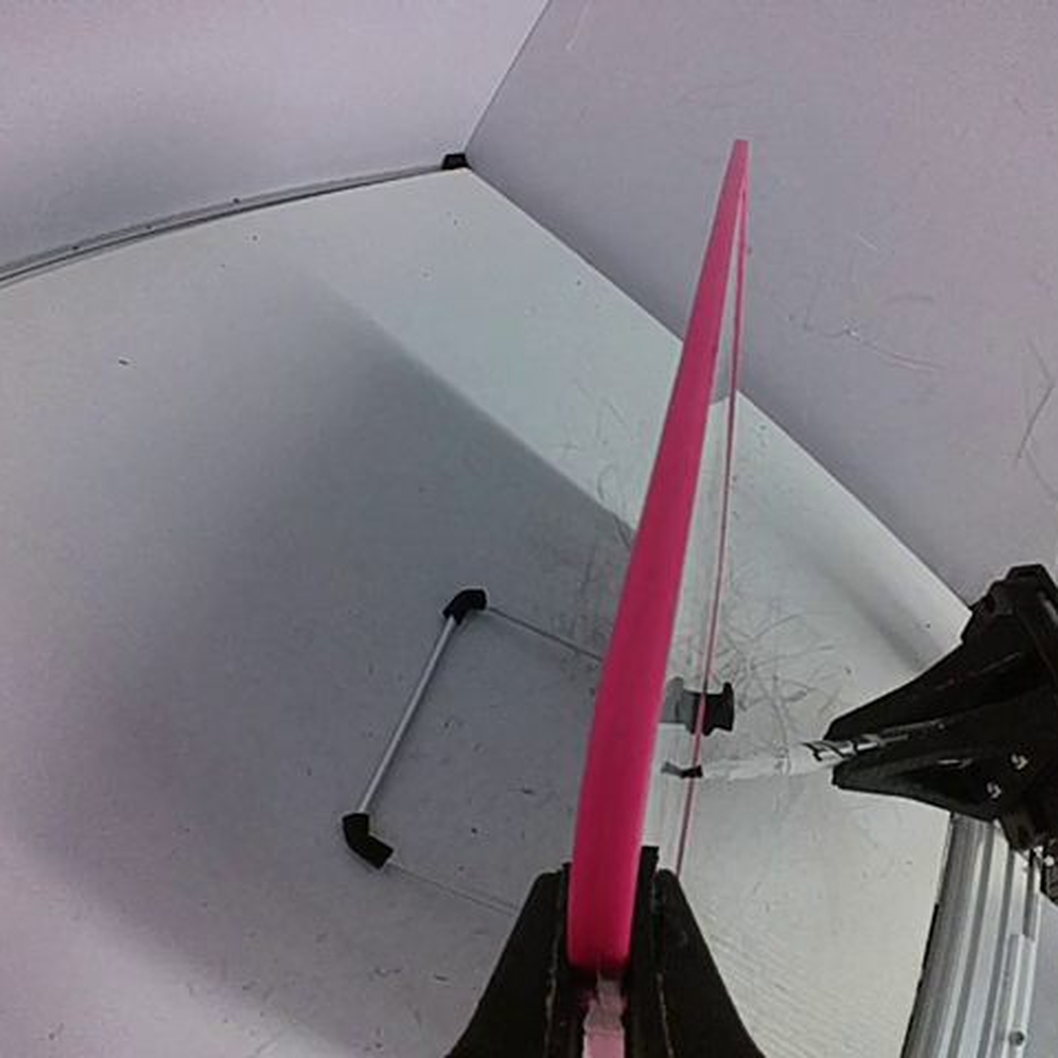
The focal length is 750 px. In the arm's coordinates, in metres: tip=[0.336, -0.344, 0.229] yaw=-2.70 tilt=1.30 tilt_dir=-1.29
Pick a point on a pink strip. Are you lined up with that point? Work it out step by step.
Pink strip: pixel (638, 660)
Where the gripper would land if it went straight down: (318, 1022)
Gap right in the image ≈ -0.019 m (measured in the arm's xy plane; from this camera angle, the point appears right of the landing spot)
Gap up in the image ≈ 0.011 m
Image right, in the arm's axes = (cos(yaw), sin(yaw)) = (cos(-2.70), sin(-2.70)) = (-0.904, -0.427)
Image up, in the arm's axes = (-sin(yaw), cos(yaw)) = (0.427, -0.904)
Move = gap right × image right + gap up × image up = -0.019 × (-0.904, -0.427) + 0.011 × (0.427, -0.904) = (0.022, -0.002) m
New position = tip + move = (0.336, -0.344) + (0.022, -0.002) = (0.358, -0.346) m
Distance to move = √(0.022² + (-0.002)²) = 0.022 m
Lined up (within 0.02 m)? 0.022 ≥ 0.02, so no
